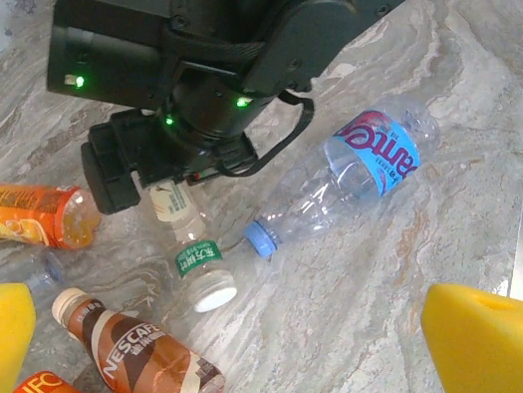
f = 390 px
> Camera's view: is rightward or leftward the way to push the brown Nescafe bottle seen at x=131, y=348 so it ends up touching the orange-filled bottle seen at x=17, y=213?
Leftward
> Does a leftward nudge carry the brown Nescafe bottle seen at x=131, y=348 toward the centre or away from the centre of the image?
Away from the centre
> For the longest reach from an image edge to the orange-filled bottle seen at x=17, y=213, should the arm enter from the right or left edge?
Right
